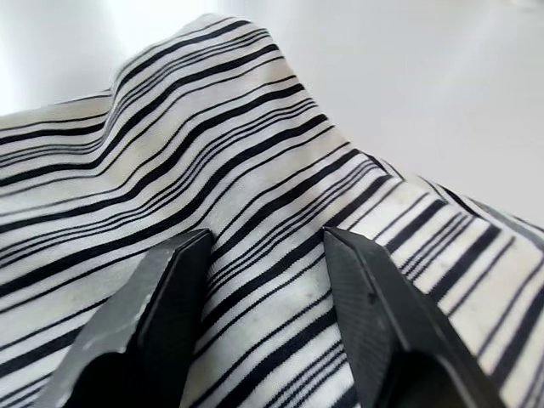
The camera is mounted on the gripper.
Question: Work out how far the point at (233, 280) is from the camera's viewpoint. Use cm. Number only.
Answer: 9.0

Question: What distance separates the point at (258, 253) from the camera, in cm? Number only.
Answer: 9.4

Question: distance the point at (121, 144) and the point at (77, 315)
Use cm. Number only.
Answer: 7.1

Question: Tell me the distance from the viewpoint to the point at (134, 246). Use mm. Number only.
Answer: 96

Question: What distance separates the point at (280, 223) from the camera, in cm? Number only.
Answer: 9.9

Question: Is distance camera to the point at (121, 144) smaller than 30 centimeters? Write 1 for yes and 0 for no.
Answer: 1

